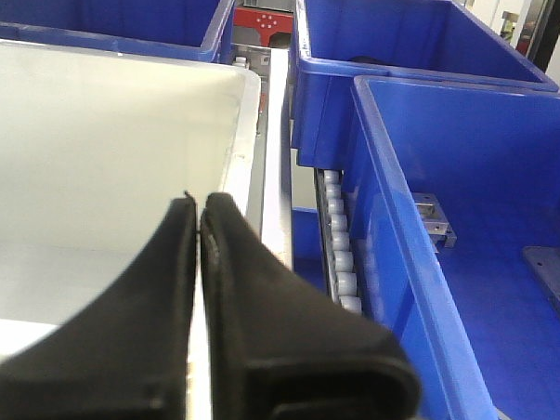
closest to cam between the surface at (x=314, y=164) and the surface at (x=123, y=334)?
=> surface at (x=123, y=334)
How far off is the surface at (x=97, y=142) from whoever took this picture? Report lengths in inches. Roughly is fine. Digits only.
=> 16
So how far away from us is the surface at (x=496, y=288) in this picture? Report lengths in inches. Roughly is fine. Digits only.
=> 20
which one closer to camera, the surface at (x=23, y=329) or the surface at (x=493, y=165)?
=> surface at (x=23, y=329)
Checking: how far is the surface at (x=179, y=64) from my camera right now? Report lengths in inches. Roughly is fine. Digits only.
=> 14
